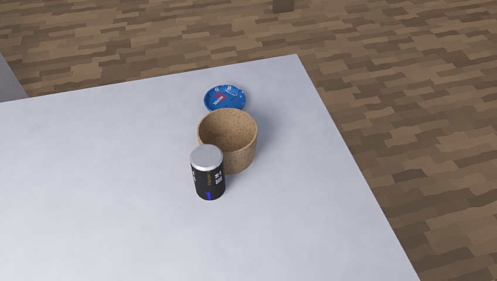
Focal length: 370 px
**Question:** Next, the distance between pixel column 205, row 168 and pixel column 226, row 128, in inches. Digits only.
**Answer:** 8

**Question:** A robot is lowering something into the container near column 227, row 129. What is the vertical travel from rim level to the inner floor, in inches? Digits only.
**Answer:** 3

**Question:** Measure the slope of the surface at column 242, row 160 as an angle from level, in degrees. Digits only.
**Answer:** 87

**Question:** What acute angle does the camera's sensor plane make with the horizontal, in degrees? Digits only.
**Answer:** 39

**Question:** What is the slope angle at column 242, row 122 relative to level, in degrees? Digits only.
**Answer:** 88

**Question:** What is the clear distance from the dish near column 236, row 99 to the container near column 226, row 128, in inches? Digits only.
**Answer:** 2

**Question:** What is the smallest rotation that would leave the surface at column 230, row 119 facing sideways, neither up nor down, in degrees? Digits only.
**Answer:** 2

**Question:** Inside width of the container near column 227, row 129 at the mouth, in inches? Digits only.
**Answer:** 5

